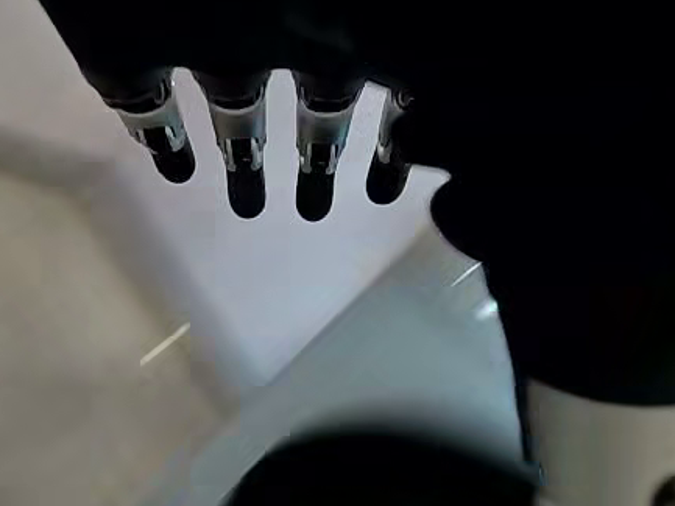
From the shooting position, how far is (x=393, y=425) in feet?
1.339

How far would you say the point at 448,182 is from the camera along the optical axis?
0.268 ft

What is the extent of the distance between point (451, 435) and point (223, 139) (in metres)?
0.304

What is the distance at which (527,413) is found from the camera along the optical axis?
16.3 cm

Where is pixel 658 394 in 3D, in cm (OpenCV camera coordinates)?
(5.8, 2.6, 9.2)

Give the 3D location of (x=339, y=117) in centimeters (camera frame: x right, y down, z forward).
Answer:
(0.0, -4.8, 18.0)

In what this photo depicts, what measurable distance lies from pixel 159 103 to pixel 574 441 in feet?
0.502

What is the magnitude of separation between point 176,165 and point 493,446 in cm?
31.3

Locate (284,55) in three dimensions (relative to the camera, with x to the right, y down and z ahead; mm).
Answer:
(-8, -27, 70)

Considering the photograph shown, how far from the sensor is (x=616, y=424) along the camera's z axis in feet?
0.473

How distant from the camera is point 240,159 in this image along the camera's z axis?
0.654 ft

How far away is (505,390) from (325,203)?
0.231 meters

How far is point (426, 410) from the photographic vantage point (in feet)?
1.301

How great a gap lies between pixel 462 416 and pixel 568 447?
23.6cm

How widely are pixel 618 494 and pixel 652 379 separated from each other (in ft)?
0.322

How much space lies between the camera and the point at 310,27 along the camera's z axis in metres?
0.066

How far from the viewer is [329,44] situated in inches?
2.63

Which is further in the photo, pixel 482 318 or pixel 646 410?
pixel 482 318

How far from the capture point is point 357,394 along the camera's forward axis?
43.1 cm
